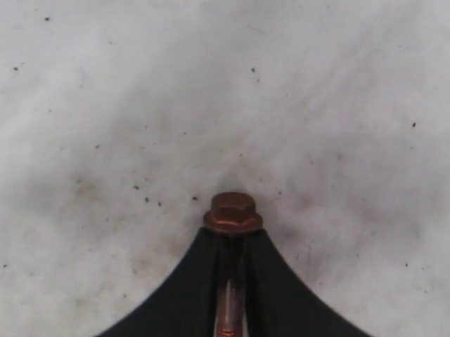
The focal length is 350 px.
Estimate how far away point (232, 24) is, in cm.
11.7
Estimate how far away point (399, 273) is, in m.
0.14
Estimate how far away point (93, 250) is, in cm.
12.6
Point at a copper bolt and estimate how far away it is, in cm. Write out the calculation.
Pixel: (232, 213)
Edge pixels: (205, 213), (258, 213)
Size in pixels = 258 − 205 = 53 px
Real size ≈ 1.8 cm
Depth = focal length × real size ÷ size in pixels = 350 × 1.8 ÷ 53 = 11.9 cm
